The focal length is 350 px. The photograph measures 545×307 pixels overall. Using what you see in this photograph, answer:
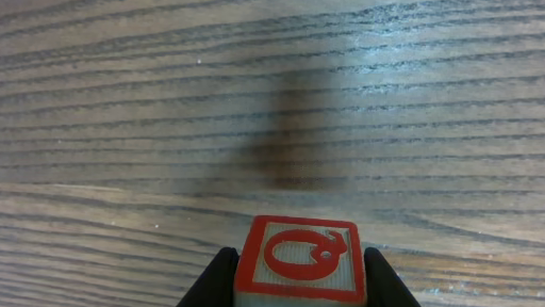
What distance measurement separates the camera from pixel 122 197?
0.150 metres

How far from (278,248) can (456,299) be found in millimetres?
102

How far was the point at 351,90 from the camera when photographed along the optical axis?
13.2 cm

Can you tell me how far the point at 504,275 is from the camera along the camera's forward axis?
0.451ft

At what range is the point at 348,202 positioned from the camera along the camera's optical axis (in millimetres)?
140

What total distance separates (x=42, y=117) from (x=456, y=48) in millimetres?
169

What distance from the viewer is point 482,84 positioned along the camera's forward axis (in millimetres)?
127

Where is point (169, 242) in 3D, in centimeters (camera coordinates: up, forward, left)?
(-3.8, 15.1, 4.4)

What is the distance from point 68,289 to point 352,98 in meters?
0.150

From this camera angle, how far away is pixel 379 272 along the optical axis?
76mm

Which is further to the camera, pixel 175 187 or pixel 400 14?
pixel 175 187

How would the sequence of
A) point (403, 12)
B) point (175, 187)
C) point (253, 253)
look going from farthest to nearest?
point (175, 187) > point (403, 12) > point (253, 253)

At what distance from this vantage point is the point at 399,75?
0.130m

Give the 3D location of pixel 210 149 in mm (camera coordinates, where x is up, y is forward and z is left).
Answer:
(2, 142, 25)

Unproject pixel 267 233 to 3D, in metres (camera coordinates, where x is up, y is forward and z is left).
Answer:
(-0.020, 0.089, 0.001)

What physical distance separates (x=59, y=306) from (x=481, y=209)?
0.619 ft

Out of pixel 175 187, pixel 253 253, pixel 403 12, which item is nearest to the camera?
pixel 253 253

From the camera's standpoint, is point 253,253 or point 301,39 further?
point 301,39

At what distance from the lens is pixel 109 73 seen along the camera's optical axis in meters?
0.142

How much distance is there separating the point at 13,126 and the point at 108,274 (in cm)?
7.5

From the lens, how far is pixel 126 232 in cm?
15.3

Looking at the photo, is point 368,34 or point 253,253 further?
point 368,34

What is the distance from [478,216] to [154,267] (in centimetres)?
13.7
